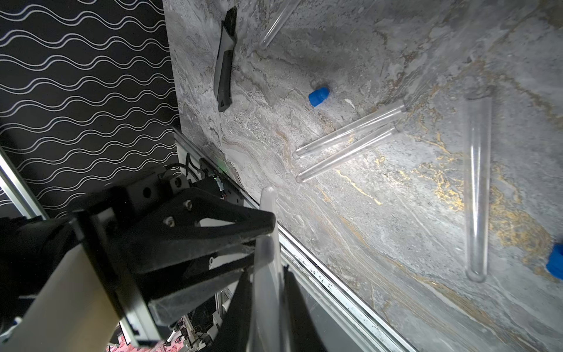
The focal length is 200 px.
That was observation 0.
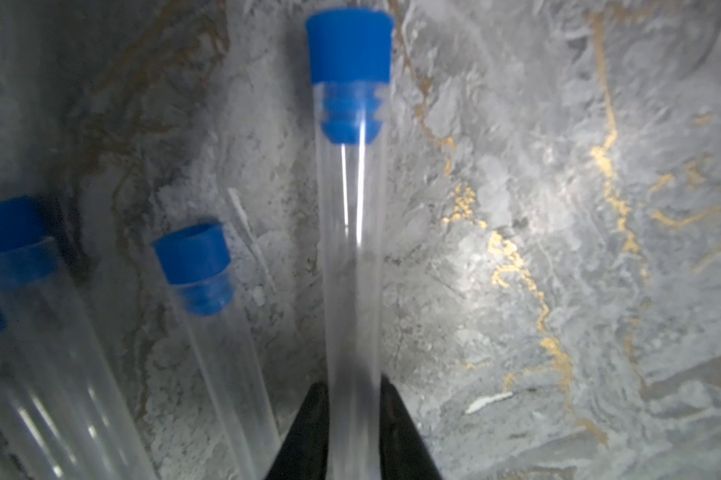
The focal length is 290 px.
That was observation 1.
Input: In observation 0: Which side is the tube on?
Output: Right.
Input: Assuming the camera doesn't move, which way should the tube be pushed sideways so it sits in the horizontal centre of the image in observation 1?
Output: Right.
